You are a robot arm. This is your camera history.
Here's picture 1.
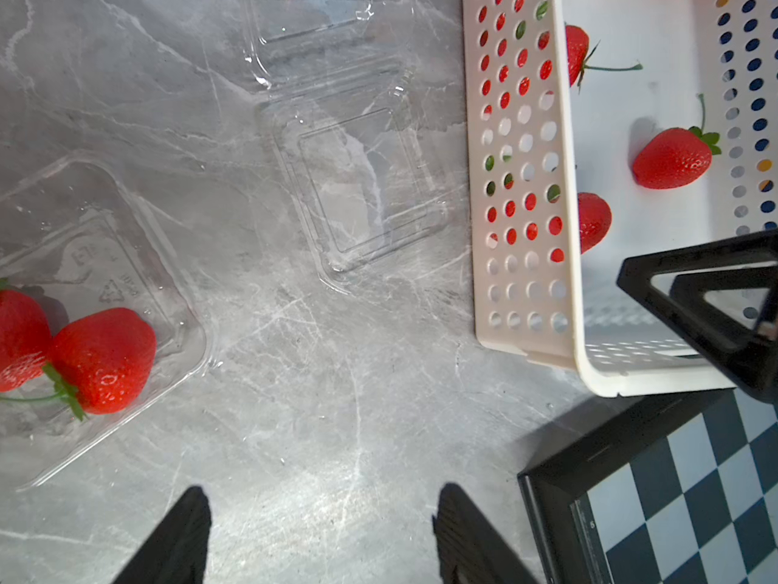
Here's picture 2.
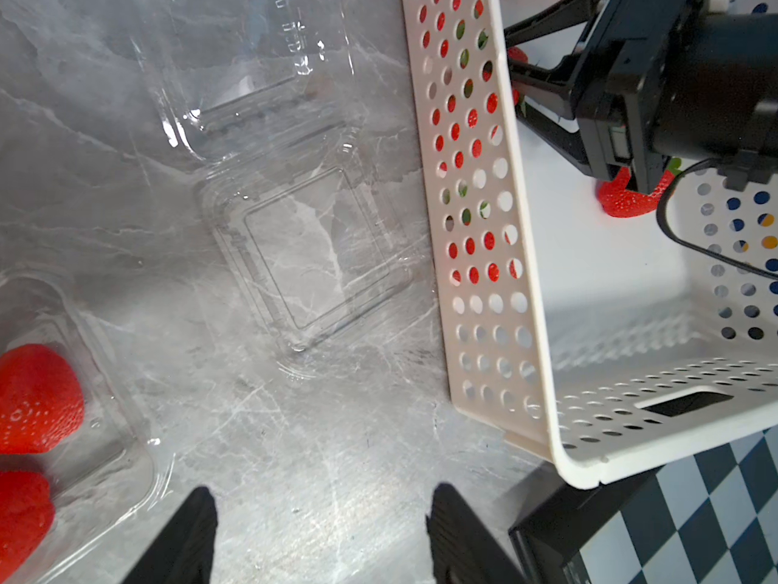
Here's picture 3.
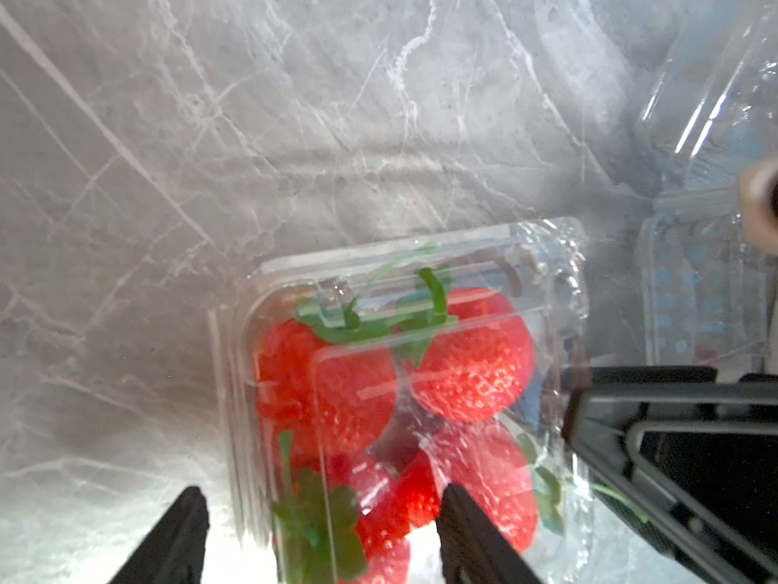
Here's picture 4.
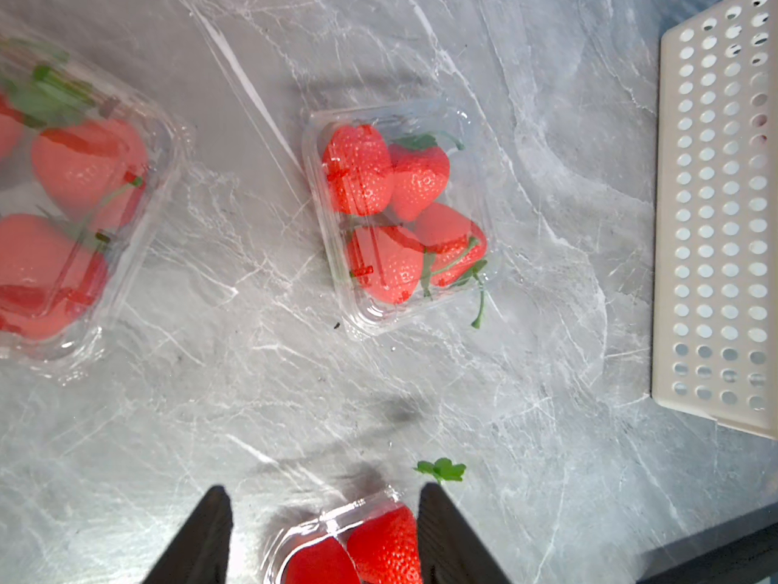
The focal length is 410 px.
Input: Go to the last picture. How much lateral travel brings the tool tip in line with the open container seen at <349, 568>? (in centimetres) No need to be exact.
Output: 1 to the right
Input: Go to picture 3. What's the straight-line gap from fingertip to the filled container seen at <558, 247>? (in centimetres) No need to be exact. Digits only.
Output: 14
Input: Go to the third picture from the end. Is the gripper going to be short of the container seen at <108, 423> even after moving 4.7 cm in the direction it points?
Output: Yes
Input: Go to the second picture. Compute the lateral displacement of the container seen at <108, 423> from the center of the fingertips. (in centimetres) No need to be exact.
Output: 10 to the left
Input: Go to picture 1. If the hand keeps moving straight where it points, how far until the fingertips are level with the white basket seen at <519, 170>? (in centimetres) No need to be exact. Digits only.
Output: 16
